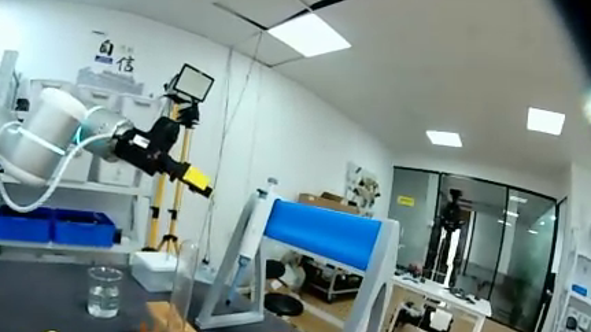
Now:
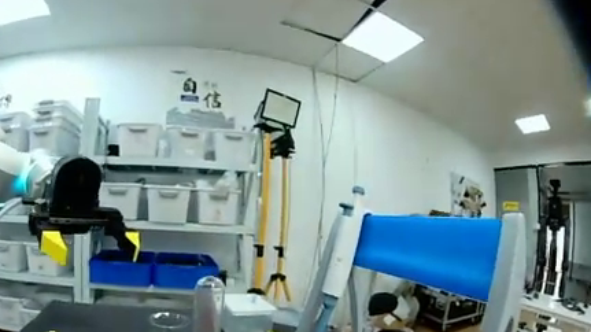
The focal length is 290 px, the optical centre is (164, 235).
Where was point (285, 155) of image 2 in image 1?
[189, 125]
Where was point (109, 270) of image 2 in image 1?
[9, 226]
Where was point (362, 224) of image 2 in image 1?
[273, 206]
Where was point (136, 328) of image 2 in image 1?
[70, 281]
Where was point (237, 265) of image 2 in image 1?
[131, 224]
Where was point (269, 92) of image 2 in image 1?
[186, 67]
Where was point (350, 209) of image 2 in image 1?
[264, 194]
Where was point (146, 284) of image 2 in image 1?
[45, 240]
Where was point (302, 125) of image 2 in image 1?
[210, 100]
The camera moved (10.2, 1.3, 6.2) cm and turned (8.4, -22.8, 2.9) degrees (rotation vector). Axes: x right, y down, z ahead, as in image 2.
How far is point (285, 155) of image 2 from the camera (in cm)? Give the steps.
In image 1: (189, 125)
Lens distortion: too large to triangulate
Depth by eye ~ 194.7 cm
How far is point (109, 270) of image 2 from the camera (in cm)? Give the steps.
In image 1: (9, 226)
Lens distortion: too large to triangulate
Depth by eye ~ 184.6 cm
